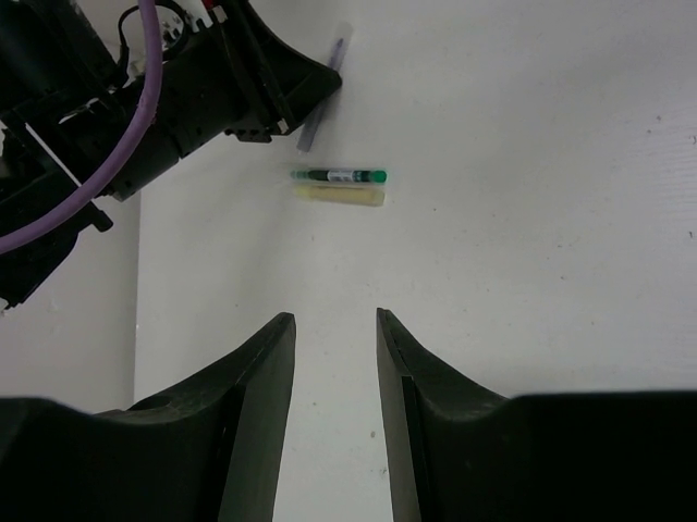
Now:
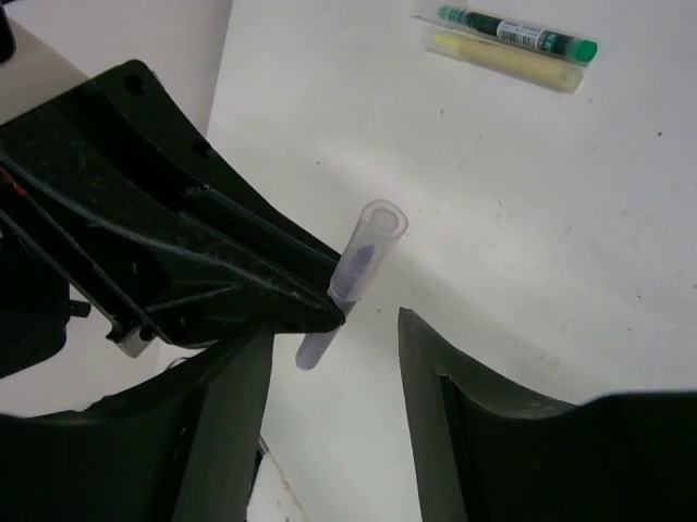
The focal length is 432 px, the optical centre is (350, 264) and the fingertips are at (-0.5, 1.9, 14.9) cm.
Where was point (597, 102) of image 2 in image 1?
[394, 207]
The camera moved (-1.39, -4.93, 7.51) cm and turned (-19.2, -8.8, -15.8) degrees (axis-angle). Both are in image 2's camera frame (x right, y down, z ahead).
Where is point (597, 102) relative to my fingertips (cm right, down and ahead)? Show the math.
Same point in image 1: (394, 207)
Lens distortion: small
With the camera's turn undone = (394, 207) rotated by (19.2, 8.8, 15.8) degrees = (509, 71)
Parallax in x = 509 - 597 = -88 px
Pixels from centre = 509 - 350 = 159 px
Depth = (focal length × move right - pixels from centre × move ahead) / parallax = (432 × (-1.39) - 159 × 7.51) / (-88) = (-600.48 - 1194.09) / (-88) = -1794.57 / (-88) = 20.4 cm
Right of the camera ≈ 11.9 cm
Down from the camera ≈ -7.7 cm
Offset = (right, down, depth) - fingertips = (11.9, -7.7, 20.4) - (-0.5, 1.9, 14.9) = (12.4, -9.6, 5.5) cm
Is that point where the fingertips would close? no
